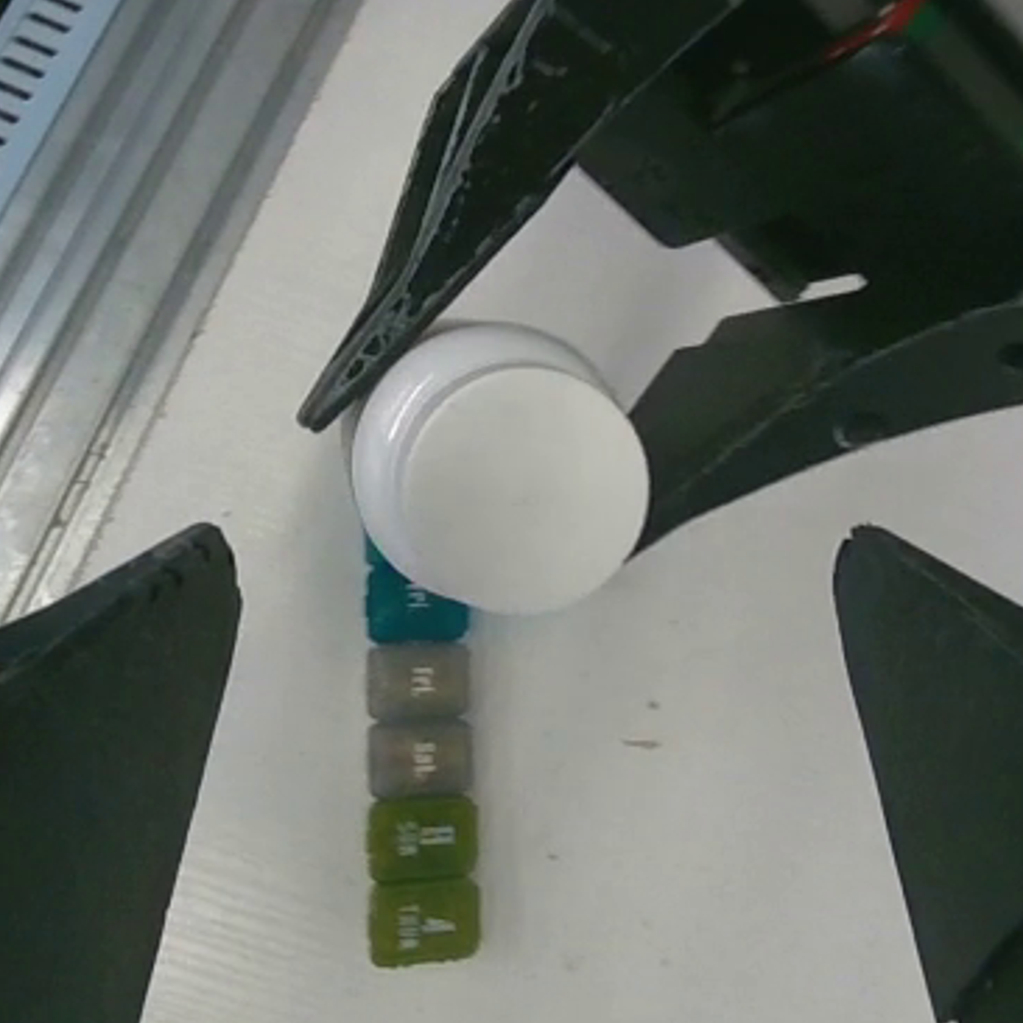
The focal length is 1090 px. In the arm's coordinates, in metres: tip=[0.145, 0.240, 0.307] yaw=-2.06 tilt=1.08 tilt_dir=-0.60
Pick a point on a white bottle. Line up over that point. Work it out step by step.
White bottle: pixel (493, 451)
Spot straight below the gripper: (516, 560)
Error right in the image: about -0.005 m
Error up in the image: about 0.016 m
Image right, in the arm's axes = (cos(yaw), sin(yaw)) = (cos(-2.06), sin(-2.06)) = (-0.470, -0.883)
Image up, in the arm's axes = (-sin(yaw), cos(yaw)) = (0.883, -0.470)
Move = error right * image right + error up * image up = -0.005 * (-0.470, -0.883) + 0.016 * (0.883, -0.470) = (0.016, -0.003) m
Target = tip + move = (0.145, 0.240) + (0.016, -0.003) = (0.161, 0.237) m
Length of the move = sqrt(0.016^2 + (-0.003)^2) = 0.016 m
Lined up before moving (within 0.02 m)? 0.016 < 0.02, so yes
